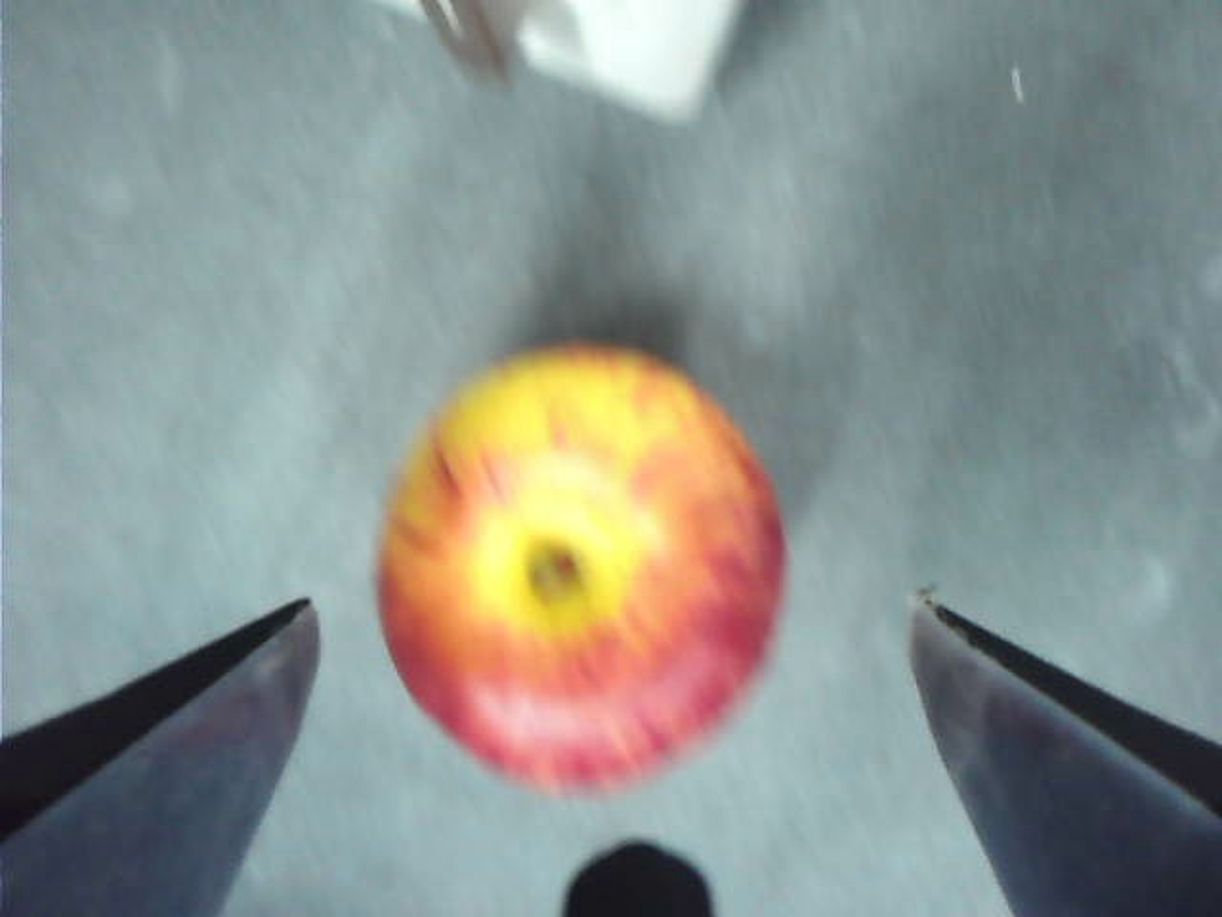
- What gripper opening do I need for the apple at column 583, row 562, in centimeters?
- 7.0 centimeters
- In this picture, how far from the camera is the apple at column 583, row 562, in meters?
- 0.137 meters
